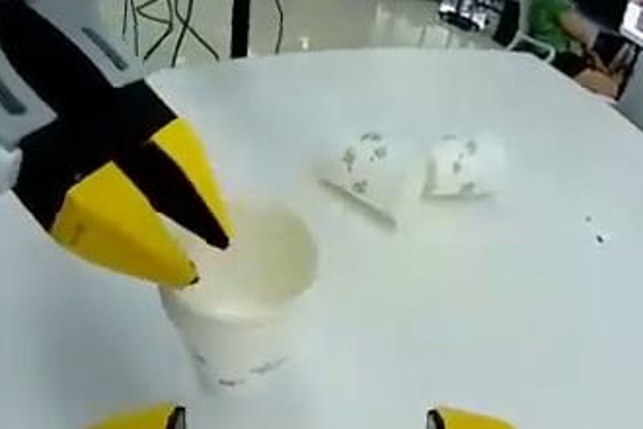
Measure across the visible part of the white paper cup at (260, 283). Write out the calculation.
Physical size ≈ 7.1 cm
Opposite edges: (177, 327), (317, 254)
Size in pixels = √((317 - 177)² + (327 - 254)²) = 158 px
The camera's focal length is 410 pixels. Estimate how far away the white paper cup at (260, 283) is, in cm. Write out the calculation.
Depth = focal length × physical size / size in pixels = 410 × 7.1 / 158 = 18.4 cm
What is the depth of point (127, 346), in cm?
23.9
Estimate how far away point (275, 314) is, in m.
0.17
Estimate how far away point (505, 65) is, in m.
0.81
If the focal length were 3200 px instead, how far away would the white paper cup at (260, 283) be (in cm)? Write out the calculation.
Depth = focal length × physical size / size in pixels = 3200 × 7.1 / 158 = 143.8 cm
